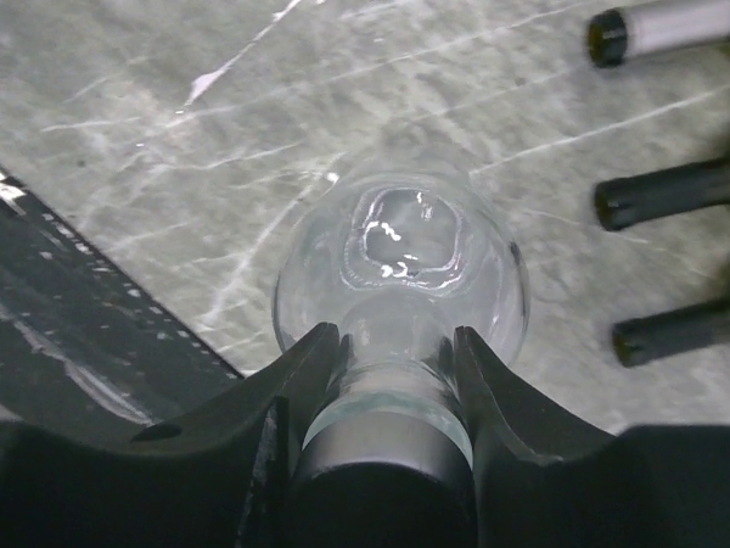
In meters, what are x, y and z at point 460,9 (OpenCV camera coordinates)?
(0.054, -0.149, 0.291)

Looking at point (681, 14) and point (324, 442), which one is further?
point (681, 14)

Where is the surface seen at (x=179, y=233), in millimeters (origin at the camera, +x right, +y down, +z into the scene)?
(-110, -25, 327)

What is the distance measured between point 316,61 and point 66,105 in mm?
138

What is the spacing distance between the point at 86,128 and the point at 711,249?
404 millimetres

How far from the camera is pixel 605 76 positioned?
1.003 feet

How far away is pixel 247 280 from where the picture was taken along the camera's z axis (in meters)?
0.340

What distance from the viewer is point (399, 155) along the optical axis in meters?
0.317

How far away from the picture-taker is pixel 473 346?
117 millimetres

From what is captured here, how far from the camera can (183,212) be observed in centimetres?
32.3

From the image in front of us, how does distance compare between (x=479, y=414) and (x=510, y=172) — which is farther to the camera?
(x=510, y=172)

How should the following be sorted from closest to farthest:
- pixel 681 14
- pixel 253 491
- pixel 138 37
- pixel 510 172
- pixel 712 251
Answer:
pixel 253 491, pixel 681 14, pixel 138 37, pixel 510 172, pixel 712 251

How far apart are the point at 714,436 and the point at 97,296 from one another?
0.357m

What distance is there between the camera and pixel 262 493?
0.077 m

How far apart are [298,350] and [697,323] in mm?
296

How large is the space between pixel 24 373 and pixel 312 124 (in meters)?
0.237

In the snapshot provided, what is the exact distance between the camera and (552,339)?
14.38 inches

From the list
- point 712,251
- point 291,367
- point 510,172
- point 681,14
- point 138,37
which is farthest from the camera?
point 712,251

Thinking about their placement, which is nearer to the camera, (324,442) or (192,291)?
(324,442)

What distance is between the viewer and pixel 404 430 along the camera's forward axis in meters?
0.090

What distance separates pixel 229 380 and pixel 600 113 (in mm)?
295

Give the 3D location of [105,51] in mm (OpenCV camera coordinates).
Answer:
(-138, -119, 292)

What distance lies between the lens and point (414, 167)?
31.5 cm
